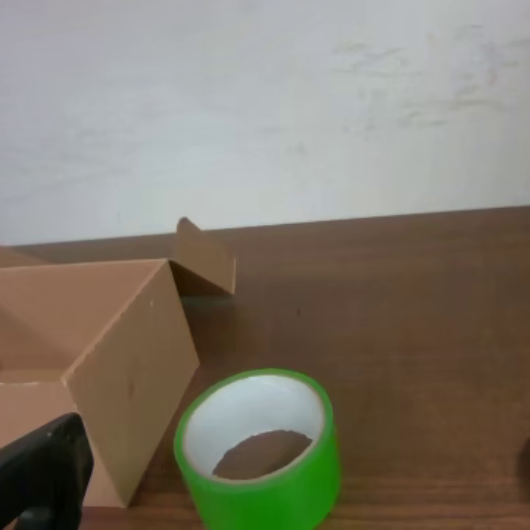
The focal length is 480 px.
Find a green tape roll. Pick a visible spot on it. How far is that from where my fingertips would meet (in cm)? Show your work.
Where the fingertips would meet: at (324, 438), depth ≈ 9.5 cm
Green tape roll: at (268, 399), depth ≈ 30.5 cm
Ahead = object depth - fingertip depth = 30.5 - 9.5 = 21.0 cm
Right of the fingertips ≈ -3.6 cm
Down from the fingertips ≈ 5.2 cm
Distance = √(ahead² + right² + down²) = √(21.0² + (-3.6)² + 5.2²) = 21.9 cm
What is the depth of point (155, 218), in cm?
65.4
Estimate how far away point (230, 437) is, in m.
0.31
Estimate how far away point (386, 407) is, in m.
0.33
